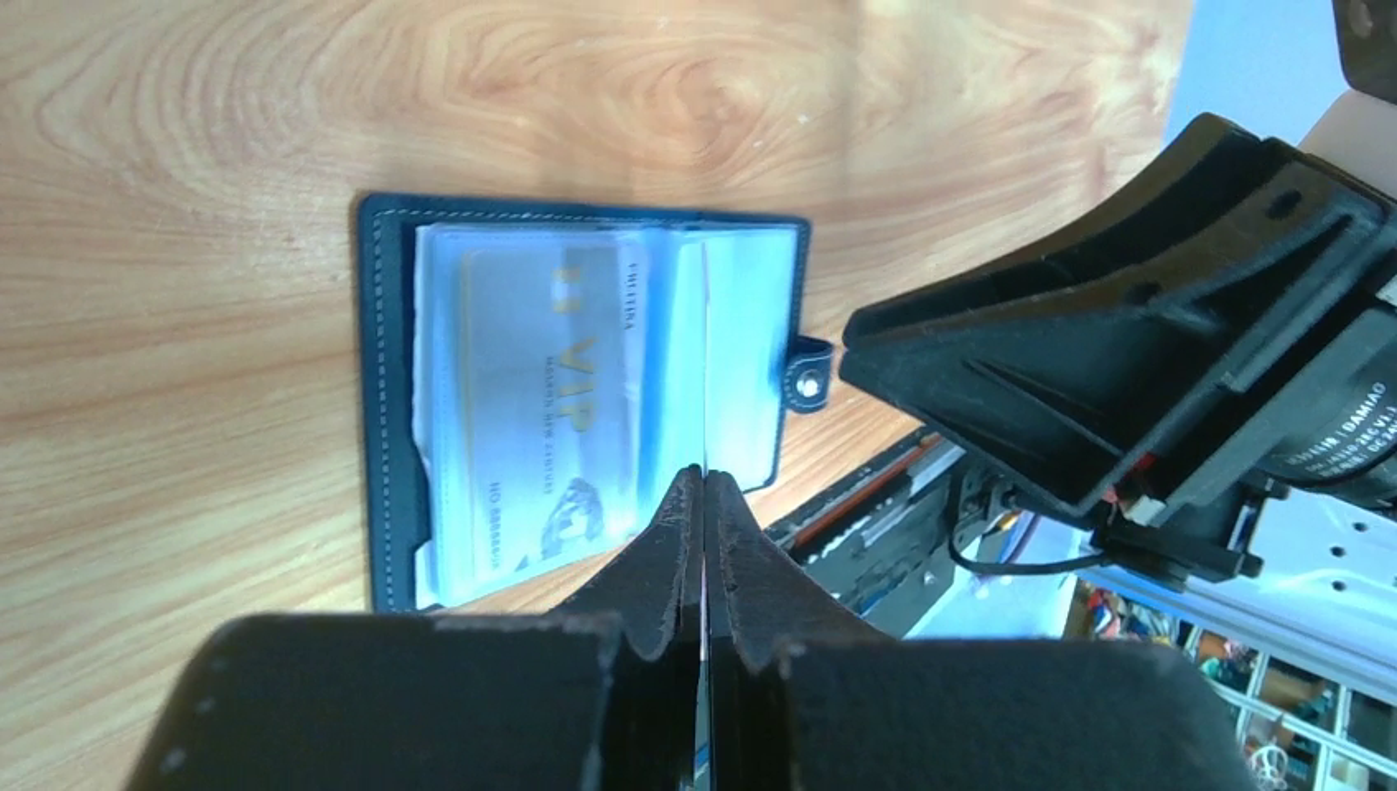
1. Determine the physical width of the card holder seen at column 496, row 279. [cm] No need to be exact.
10 cm
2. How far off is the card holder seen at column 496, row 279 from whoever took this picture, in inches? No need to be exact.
6 in
